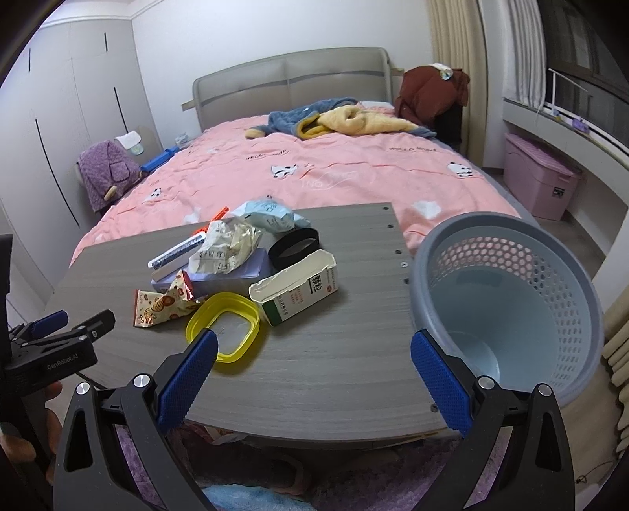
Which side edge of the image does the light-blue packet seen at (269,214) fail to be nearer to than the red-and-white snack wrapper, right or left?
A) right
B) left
B

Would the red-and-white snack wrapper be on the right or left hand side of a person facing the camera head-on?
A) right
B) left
A

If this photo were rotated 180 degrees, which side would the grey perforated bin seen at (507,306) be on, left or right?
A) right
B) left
B

